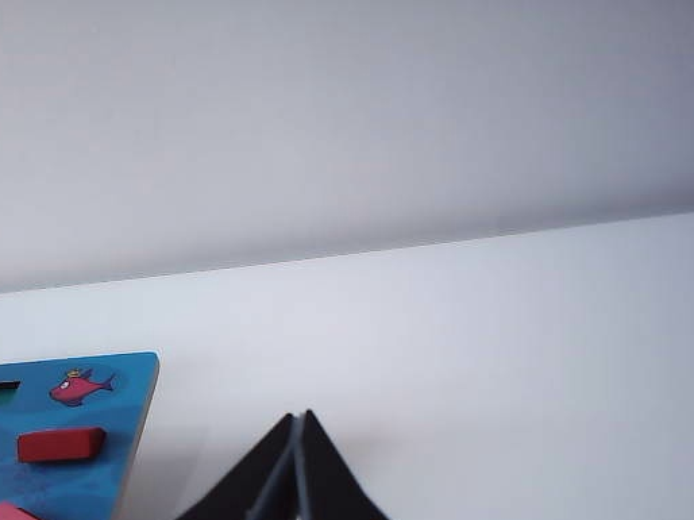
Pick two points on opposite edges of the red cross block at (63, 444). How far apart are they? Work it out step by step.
True span ≈ 3.5 cm
Edge pixels: (18, 447), (103, 442)
Span in pixels = √((103 − 18)² + (447 − 442)²) = 85 px
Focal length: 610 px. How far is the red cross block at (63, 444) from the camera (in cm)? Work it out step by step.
Distance = focal length × true span / span in pixels = 610 × 3.5 / 85 = 25.1 cm
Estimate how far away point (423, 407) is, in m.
0.369
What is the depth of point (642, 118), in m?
0.529
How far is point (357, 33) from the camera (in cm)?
50.5
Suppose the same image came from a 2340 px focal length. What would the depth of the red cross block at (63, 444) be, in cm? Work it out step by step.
Distance = focal length × true span / span in pixels = 2340 × 3.5 / 85 = 96.4 cm
